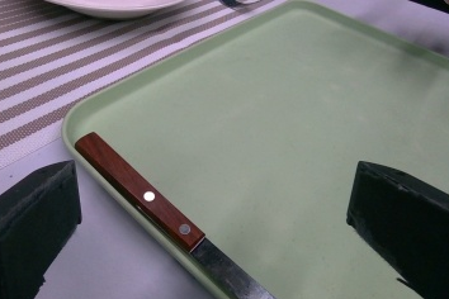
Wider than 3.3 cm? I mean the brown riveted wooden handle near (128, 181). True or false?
False
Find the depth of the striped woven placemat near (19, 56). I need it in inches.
Roughly 9.5 in from the viewpoint.
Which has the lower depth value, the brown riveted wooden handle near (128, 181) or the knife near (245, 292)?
It looks like the knife is nearer.
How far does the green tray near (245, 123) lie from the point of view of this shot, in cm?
Around 22.0 cm.
